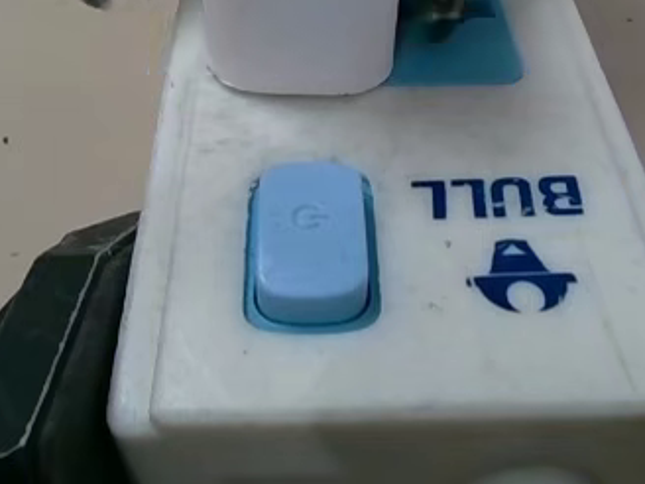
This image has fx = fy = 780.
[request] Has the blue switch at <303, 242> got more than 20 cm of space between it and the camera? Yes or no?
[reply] No
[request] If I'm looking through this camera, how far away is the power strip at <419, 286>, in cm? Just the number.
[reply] 7.4
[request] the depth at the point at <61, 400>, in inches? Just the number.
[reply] 2.5
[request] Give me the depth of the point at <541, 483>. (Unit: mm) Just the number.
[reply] 72
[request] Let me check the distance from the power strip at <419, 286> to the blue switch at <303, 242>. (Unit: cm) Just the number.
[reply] 1.2
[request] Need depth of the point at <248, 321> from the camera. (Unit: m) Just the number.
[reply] 0.071
